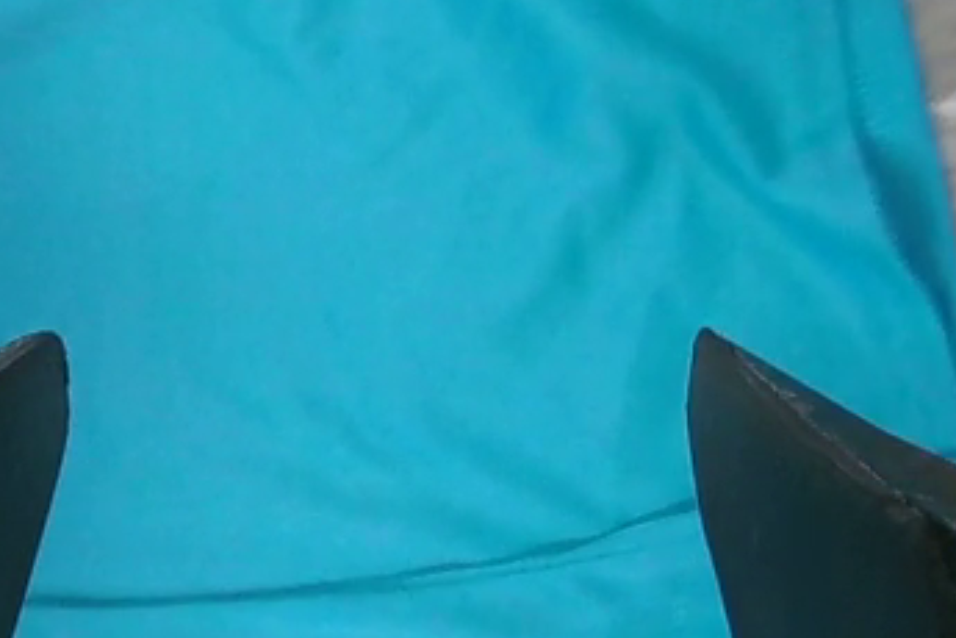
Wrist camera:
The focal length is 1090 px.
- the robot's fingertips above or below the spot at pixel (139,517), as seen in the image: above
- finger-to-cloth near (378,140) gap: 20.2 cm
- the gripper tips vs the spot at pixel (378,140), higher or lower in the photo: lower
